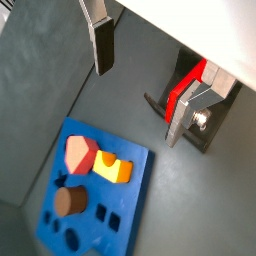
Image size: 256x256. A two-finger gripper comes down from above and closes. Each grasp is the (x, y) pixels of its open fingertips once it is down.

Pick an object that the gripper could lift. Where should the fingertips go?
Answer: [[73, 179], [74, 221]]

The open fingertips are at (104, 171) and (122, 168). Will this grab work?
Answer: No

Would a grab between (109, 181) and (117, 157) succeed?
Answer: Yes

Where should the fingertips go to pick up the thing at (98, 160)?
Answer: [[110, 184], [118, 155]]

